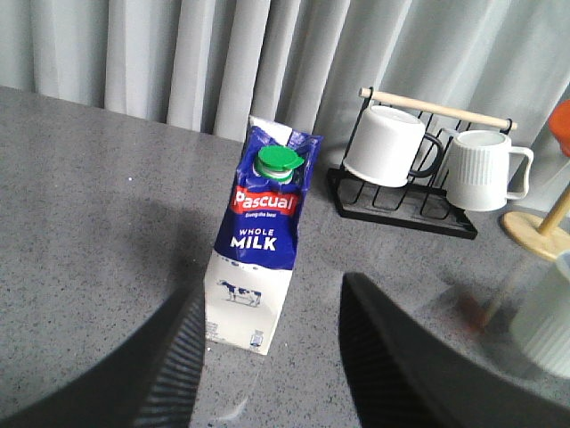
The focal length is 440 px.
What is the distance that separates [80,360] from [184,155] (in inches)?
14.65

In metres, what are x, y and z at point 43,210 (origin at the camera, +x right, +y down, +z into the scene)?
(-0.270, 0.018, 0.491)

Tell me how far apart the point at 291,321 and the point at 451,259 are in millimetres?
288

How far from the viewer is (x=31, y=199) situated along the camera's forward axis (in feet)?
1.652

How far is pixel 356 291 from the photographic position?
0.338 ft

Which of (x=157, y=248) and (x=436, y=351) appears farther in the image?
(x=157, y=248)

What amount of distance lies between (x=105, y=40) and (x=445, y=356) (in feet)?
2.402

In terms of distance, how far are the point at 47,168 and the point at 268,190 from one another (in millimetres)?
375

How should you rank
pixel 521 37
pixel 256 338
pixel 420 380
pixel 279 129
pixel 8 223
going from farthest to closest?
1. pixel 521 37
2. pixel 8 223
3. pixel 256 338
4. pixel 279 129
5. pixel 420 380

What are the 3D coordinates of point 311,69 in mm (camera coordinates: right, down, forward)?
(42, -204, 714)

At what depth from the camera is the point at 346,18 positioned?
0.690 m

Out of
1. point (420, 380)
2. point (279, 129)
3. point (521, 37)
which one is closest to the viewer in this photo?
point (420, 380)

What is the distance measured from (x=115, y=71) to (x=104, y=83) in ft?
0.136

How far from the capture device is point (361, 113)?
0.617m

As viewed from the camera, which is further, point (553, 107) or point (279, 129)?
point (553, 107)

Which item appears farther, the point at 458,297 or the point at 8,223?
the point at 458,297

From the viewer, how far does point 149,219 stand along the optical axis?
52.4cm

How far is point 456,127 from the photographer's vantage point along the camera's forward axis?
0.645m

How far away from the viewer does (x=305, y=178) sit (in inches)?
12.75

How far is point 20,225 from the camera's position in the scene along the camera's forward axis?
0.465m

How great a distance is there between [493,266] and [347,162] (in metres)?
0.259

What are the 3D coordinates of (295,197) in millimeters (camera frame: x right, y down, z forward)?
(7, 2, 327)

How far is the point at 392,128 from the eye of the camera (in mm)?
558
